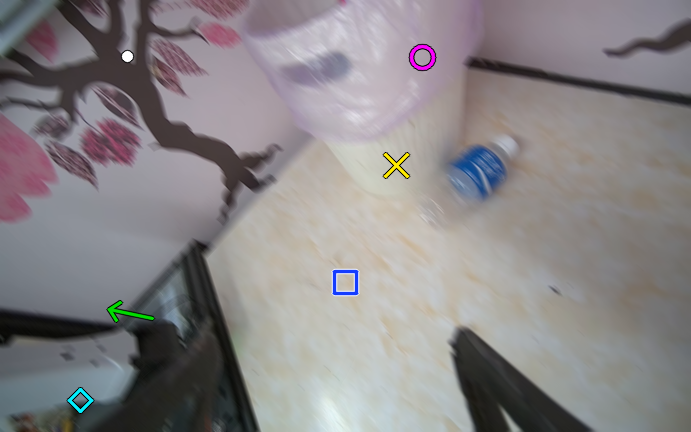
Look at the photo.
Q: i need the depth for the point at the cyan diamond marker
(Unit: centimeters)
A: 27.6
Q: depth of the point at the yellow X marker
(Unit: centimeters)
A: 35.8
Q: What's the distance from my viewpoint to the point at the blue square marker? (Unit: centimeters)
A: 40.5
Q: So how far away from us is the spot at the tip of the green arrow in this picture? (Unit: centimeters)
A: 60.7
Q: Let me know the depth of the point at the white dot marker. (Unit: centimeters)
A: 41.9
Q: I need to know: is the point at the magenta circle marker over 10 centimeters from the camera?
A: Yes
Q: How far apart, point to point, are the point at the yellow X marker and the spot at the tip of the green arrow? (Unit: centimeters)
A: 76.6
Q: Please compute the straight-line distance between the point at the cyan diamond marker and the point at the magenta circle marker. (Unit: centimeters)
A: 49.8
